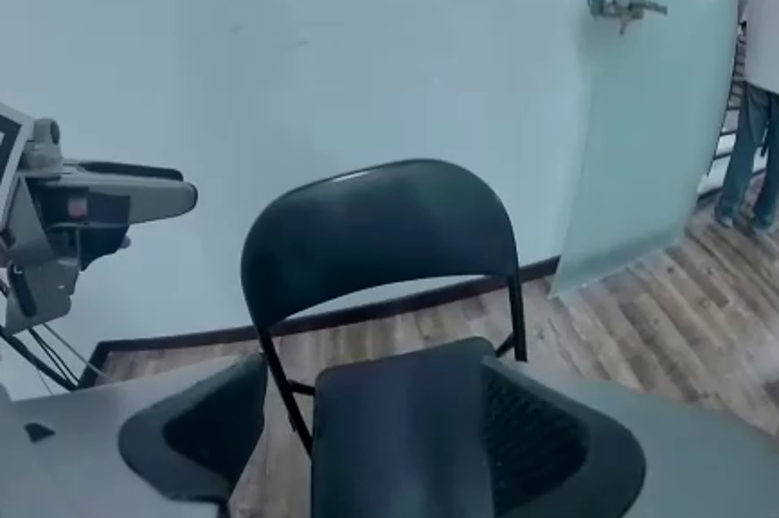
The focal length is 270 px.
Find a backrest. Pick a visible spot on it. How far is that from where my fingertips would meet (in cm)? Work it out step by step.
Where the fingertips would meet: pixel (355, 358), depth ≈ 10.7 cm
Backrest: pixel (414, 218), depth ≈ 39.4 cm
Ahead = object depth − fingertip depth = 39.4 − 10.7 = 28.7 cm
Right of the fingertips ≈ 6.9 cm
Down from the fingertips ≈ -7.2 cm
Straight-line distance = √(ahead² + right² + down²) = √(28.7² + 6.9² + (-7.2)²) = 30.4 cm
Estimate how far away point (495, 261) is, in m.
0.410
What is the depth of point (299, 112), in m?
0.621
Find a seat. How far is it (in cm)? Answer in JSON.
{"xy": [457, 231], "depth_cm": 39.9}
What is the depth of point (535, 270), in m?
1.054
